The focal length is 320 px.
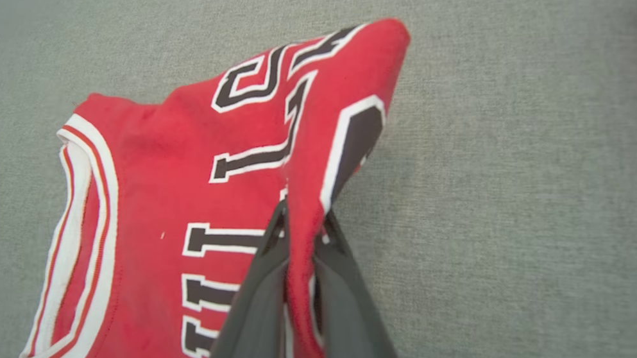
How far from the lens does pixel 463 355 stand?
0.136 metres

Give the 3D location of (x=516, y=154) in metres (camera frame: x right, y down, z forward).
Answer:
(0.094, -0.012, 0.158)

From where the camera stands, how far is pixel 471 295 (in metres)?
0.142

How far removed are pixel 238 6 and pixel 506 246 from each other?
0.779 ft

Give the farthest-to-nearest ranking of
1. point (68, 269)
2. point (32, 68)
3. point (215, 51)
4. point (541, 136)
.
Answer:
point (32, 68)
point (215, 51)
point (68, 269)
point (541, 136)

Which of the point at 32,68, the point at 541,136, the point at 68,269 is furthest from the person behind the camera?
the point at 32,68

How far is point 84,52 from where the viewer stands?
26.4 centimetres

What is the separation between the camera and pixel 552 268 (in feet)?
0.459

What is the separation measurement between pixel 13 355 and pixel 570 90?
1.199 ft

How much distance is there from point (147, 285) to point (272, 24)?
0.188m

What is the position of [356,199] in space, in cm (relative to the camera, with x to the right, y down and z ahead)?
(1.9, 1.0, 16.4)

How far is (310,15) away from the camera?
0.219m

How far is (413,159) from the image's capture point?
0.166 m

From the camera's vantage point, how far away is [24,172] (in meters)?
0.224

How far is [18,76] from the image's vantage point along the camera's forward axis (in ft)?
0.910

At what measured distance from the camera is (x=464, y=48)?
185 mm

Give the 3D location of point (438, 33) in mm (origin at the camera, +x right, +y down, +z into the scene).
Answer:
(70, -86, 192)

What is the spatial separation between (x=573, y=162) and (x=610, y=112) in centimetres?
3.3

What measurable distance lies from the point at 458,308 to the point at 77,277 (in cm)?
21.1

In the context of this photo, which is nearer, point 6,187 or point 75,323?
point 75,323

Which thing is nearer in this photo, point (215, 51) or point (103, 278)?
point (103, 278)

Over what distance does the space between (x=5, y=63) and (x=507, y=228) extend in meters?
0.465

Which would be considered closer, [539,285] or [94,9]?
[539,285]
